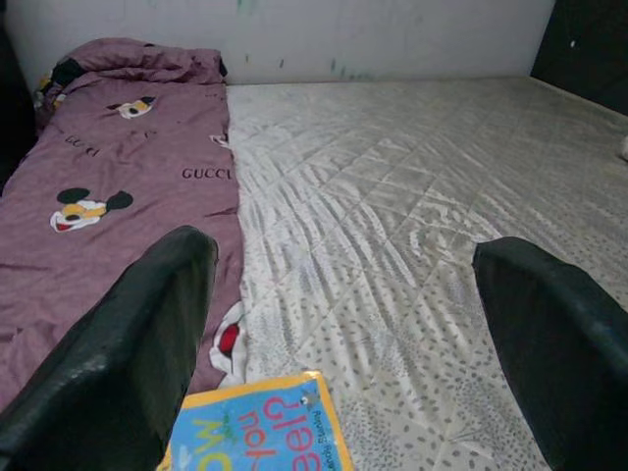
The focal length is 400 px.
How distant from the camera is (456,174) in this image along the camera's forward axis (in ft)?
2.950

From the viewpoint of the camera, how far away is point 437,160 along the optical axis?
0.950m

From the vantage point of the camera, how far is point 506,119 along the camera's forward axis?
4.010 ft

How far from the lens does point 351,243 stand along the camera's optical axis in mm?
676

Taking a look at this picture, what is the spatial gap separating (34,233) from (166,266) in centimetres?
71.5

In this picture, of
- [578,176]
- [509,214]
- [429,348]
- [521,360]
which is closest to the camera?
[521,360]

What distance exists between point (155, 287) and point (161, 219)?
2.175ft

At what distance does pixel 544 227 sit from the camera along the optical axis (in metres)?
0.744

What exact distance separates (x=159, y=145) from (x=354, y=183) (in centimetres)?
44.1

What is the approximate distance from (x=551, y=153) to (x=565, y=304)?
113.2cm

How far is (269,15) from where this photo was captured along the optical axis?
50.09 inches

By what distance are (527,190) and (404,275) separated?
42.4cm

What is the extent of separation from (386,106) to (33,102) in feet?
3.488

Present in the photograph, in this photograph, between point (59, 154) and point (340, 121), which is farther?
point (340, 121)

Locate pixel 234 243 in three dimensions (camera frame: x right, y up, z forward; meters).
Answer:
(-0.130, -0.019, 0.641)

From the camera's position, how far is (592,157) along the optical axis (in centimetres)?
102.4

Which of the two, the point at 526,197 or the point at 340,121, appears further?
the point at 340,121

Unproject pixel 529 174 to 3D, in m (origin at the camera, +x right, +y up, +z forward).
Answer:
(0.495, 0.134, 0.921)

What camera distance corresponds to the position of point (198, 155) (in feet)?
2.794

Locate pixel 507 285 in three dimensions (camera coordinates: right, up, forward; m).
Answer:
(0.043, -0.012, 0.088)

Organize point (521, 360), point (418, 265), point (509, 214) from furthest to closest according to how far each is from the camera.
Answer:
point (509, 214) > point (418, 265) > point (521, 360)

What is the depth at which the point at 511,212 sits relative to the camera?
78.1 cm
